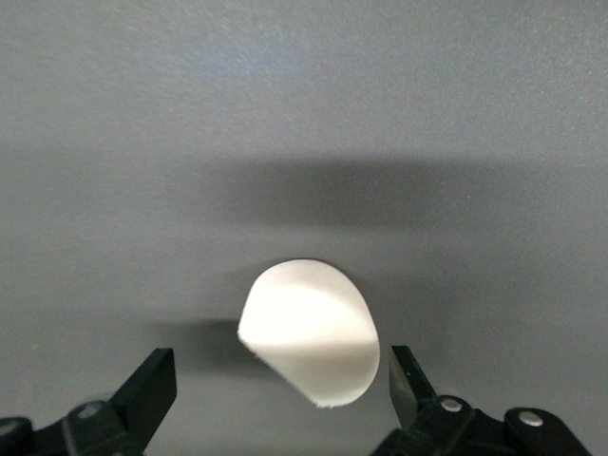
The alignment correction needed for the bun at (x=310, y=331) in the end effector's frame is 1.2 cm right and 2.2 cm up.
